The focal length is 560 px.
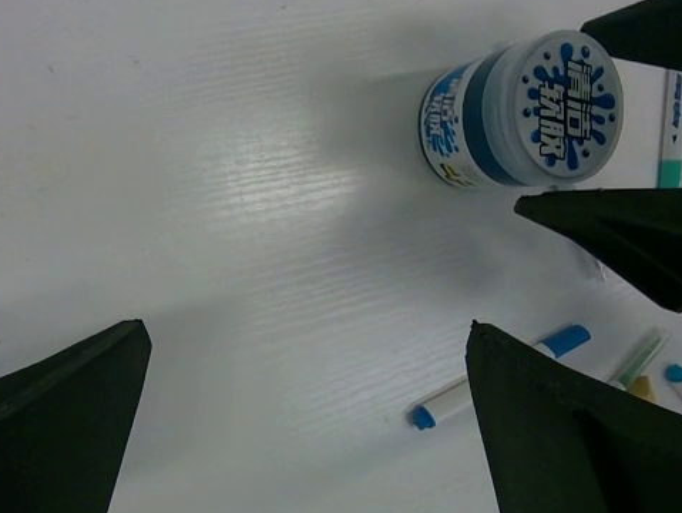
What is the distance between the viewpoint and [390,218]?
28.9 centimetres

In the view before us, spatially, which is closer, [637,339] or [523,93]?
[523,93]

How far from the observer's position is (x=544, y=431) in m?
0.098

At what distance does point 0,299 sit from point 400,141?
0.197 m

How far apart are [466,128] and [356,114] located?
0.179 ft

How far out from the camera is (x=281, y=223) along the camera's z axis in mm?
266

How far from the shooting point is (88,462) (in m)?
0.113

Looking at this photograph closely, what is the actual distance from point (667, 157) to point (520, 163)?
0.176 m

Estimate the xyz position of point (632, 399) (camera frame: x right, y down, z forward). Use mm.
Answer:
(48, 24, 92)

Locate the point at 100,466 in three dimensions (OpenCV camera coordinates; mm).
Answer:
(-52, 46, 119)

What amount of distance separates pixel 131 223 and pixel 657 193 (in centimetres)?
20.9

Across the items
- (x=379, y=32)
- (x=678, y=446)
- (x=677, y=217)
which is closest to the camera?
(x=678, y=446)

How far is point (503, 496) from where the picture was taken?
0.121m

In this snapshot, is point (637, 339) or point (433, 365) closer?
point (433, 365)

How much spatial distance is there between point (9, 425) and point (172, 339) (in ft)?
0.546

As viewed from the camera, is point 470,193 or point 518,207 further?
point 470,193

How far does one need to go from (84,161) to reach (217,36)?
0.080 meters

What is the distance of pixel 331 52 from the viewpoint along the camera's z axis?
27.0 centimetres

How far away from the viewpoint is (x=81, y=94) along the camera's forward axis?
228 millimetres

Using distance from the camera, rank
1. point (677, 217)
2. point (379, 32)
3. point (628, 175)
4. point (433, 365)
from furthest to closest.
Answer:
point (628, 175), point (433, 365), point (379, 32), point (677, 217)

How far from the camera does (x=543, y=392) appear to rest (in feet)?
0.323

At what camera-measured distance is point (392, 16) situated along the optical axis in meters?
0.282

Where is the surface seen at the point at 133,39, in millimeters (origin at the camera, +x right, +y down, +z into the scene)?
(-88, -92, 235)
